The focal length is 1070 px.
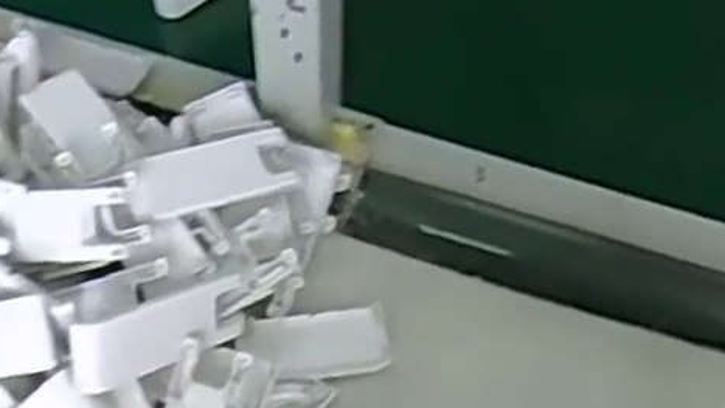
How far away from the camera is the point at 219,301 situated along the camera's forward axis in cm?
57.6

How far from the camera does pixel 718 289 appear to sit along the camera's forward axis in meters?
0.63

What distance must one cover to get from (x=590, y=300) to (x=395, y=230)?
0.406 ft

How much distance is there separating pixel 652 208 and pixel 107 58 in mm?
371

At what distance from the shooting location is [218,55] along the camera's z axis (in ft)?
2.53

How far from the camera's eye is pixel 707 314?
24.79 inches

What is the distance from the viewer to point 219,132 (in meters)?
0.65

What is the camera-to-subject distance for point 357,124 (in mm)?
703

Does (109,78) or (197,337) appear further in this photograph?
(109,78)

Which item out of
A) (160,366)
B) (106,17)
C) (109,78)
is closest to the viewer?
(160,366)

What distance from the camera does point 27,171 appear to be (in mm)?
603

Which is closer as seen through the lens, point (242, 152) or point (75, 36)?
point (242, 152)

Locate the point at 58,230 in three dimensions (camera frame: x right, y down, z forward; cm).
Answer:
(-16.2, 1.4, 56.6)

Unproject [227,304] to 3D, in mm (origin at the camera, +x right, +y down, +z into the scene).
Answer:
(-73, 55, 580)

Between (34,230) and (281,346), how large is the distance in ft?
0.49

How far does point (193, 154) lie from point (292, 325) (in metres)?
0.11

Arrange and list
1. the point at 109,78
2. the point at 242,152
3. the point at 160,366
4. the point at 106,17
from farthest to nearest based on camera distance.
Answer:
the point at 106,17 → the point at 109,78 → the point at 242,152 → the point at 160,366

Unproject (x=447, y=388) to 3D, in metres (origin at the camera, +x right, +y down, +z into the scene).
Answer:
(0.048, 0.103, 0.602)

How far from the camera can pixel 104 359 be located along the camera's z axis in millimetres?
533

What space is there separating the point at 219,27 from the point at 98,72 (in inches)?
3.80

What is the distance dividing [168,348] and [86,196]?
0.09 metres

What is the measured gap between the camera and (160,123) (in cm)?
63.9

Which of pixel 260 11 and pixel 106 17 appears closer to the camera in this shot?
pixel 260 11
